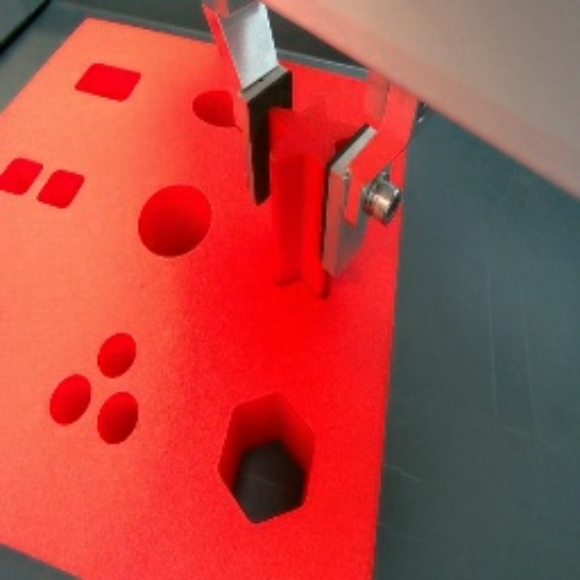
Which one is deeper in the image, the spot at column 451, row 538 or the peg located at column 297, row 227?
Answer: spot at column 451, row 538
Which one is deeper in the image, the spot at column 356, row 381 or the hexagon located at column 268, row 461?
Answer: hexagon located at column 268, row 461
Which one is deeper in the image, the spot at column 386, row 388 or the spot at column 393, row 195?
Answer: spot at column 386, row 388
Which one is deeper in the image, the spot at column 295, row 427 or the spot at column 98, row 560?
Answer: spot at column 295, row 427
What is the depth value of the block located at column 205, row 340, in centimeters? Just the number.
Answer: 14.6
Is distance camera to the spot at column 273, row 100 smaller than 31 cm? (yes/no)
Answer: Yes
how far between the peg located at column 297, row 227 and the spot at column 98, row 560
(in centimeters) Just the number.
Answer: 11.0
